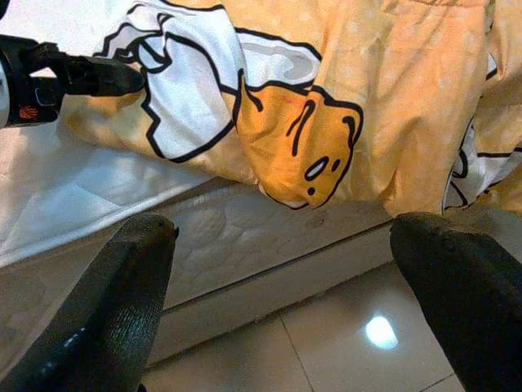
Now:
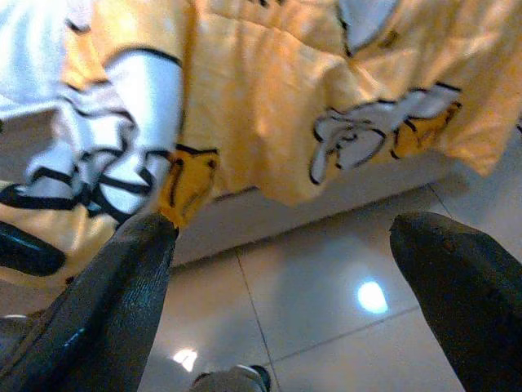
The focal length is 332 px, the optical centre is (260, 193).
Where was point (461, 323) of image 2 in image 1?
on the gripper
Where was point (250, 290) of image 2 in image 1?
[301, 359]
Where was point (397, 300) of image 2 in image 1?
hidden
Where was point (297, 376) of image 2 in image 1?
out of view
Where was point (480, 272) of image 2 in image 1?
on the gripper
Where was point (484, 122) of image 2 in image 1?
out of view
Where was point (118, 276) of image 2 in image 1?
on the gripper
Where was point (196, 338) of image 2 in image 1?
out of view
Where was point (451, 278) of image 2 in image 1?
on the gripper
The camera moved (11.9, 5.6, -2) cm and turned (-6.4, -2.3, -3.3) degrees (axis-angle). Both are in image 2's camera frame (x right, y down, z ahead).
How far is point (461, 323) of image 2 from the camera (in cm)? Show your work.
In image 1: it moves with the camera, so can't triangulate
Depth by eye ≈ 7.4 cm
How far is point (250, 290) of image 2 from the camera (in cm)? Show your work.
In image 1: (301, 359)
Lens distortion: small
Corrected for the turn = (301, 359) rotated by (6.4, 2.3, 3.3) degrees = (304, 318)
Shift in x = 304 − 250 = 54 px
Pixels from centre = 304 − 260 = 44 px
Depth = (focal length × move right − pixels from centre × move ahead) / shift = (332 × 11.9 − 44 × (-2)) / 54 = (3950.8 − (-88)) / 54 = 4038.8 / 54 = 74.8 cm
